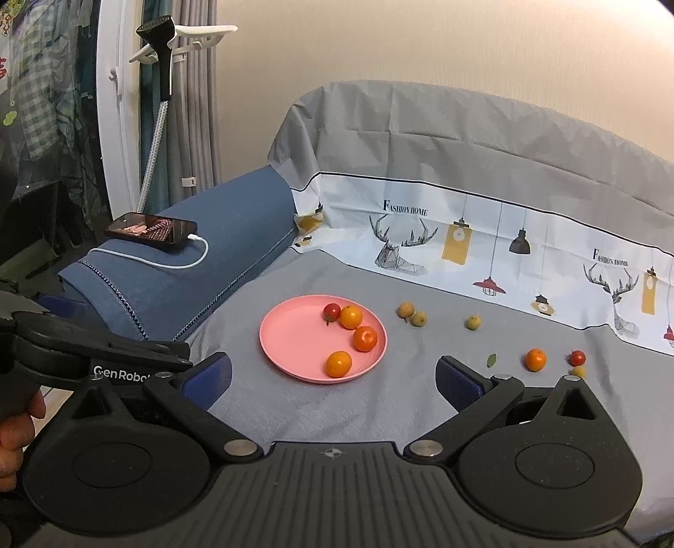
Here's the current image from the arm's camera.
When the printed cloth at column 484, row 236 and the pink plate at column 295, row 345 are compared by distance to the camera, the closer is the pink plate.
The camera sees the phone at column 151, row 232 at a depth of 43.3 cm.
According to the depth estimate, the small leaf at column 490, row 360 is 47.7 cm from the camera.
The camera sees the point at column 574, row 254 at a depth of 64.7 cm.
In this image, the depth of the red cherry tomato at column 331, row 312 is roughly 53.8 cm.
